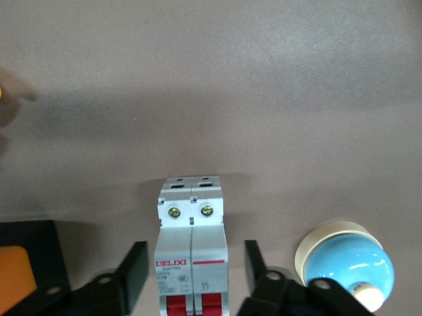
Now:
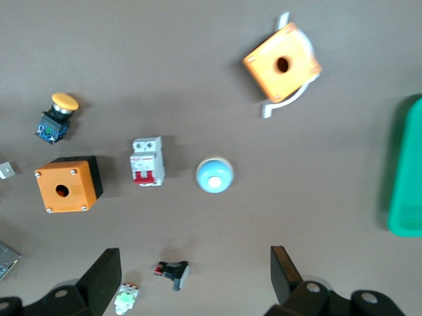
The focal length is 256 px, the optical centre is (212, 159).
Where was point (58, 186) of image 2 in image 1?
out of view
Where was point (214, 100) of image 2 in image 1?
[365, 89]
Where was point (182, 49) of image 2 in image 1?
out of view
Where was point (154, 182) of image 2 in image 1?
out of view
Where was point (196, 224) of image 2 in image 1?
out of view
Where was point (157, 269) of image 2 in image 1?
out of view
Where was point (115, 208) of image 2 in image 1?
out of view
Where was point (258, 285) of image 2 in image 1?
out of view
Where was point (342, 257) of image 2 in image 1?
out of view
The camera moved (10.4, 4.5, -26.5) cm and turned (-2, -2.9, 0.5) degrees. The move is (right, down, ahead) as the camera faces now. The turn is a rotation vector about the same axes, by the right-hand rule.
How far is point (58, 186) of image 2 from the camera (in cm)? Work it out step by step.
Match in image 1: out of view, so can't triangulate
Estimated depth ~ 41.0 cm
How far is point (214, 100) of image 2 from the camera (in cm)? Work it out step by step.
Match in image 1: (365, 89)
Lens distortion: small
Without the rotation = (365, 89) rotated by (2, 2.9, -0.5) degrees = (384, 75)
Parallax in x = 384 - 214 = 170 px
Pixels from centre = 384 - 212 = 172 px
Depth = (focal length * move right - pixels from centre * move ahead) / parallax = (256 * 10.4 - 172 * (-26.5)) / 170 = (2662.4 - (-4558)) / 170 = 7220.4 / 170 = 42.5 cm
